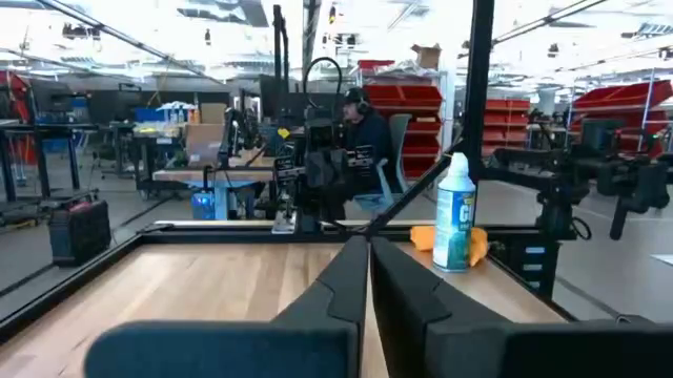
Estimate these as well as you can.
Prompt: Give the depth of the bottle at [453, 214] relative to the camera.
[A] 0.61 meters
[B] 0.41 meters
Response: A

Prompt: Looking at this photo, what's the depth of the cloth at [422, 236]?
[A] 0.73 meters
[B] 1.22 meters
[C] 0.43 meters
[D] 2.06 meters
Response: A

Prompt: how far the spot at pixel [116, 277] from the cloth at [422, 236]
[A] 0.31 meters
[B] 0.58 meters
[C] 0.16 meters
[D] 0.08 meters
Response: B

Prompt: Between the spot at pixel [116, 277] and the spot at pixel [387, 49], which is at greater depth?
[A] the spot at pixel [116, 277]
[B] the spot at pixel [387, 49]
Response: B

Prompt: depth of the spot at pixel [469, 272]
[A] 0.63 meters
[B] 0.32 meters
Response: A

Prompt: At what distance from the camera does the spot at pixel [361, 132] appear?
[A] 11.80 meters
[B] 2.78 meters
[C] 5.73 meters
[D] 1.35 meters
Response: B

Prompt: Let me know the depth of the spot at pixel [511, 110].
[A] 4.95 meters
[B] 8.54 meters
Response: A

